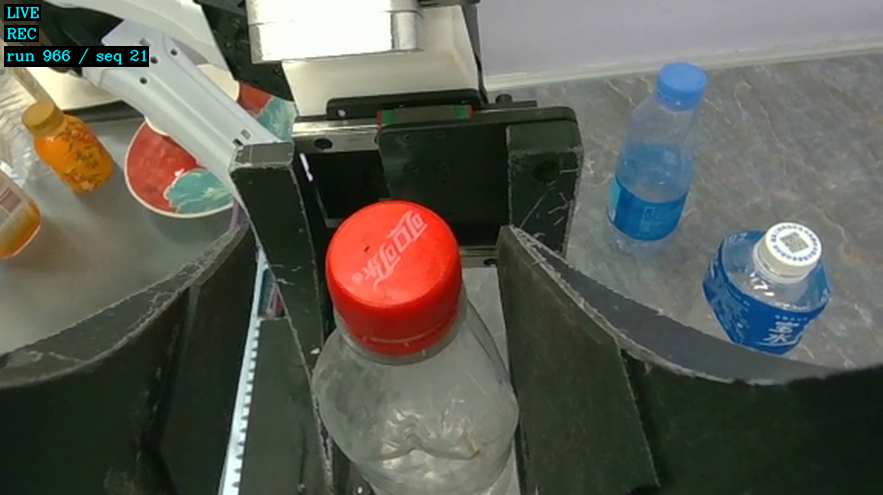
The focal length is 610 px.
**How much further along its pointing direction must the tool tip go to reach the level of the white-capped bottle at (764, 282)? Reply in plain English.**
About 10.0 centimetres along the axis.

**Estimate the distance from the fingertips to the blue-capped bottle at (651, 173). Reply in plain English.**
The gap is 40.4 centimetres.

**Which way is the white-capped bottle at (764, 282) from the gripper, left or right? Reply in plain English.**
Pretty sure it's right.

